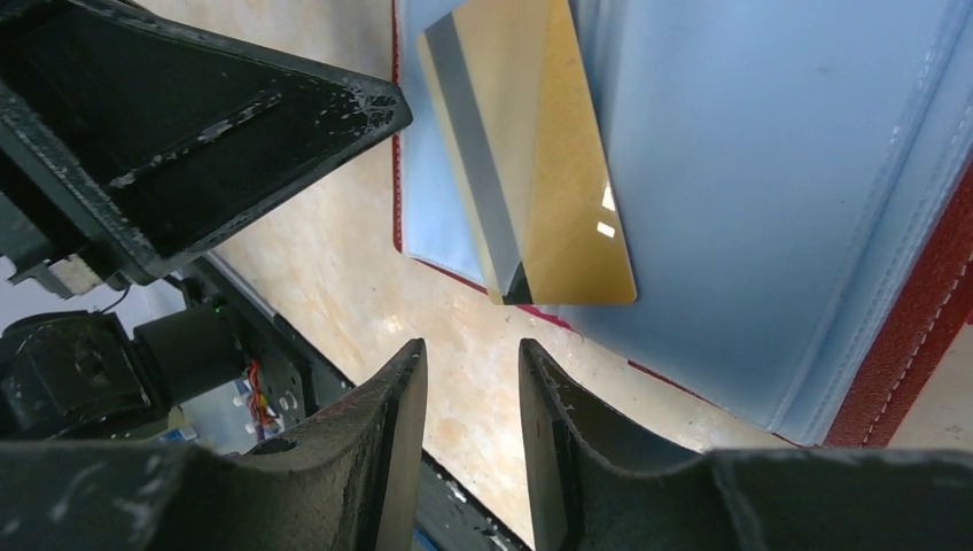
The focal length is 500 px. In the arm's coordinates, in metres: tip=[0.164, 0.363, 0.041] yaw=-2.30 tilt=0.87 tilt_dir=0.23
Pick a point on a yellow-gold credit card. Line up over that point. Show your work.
Yellow-gold credit card: at (498, 51)
Spot straight below the gripper: (527, 318)
Gap right in the picture ≈ -0.004 m
Gap up in the picture ≈ 0.081 m
Picture right, in the arm's axes = (cos(yaw), sin(yaw)) = (cos(-2.30), sin(-2.30)) = (-0.666, -0.746)
Picture up, in the arm's axes = (-sin(yaw), cos(yaw)) = (0.746, -0.666)
Move = gap right · picture right + gap up · picture up = -0.004 · (-0.666, -0.746) + 0.081 · (0.746, -0.666) = (0.063, -0.051) m
Target = tip + move = (0.164, 0.363) + (0.063, -0.051) = (0.227, 0.312) m
Distance to move = √(0.063² + (-0.051)²) = 0.081 m
Lined up before moving (within 0.02 m)? 0.081 ≥ 0.02, so no
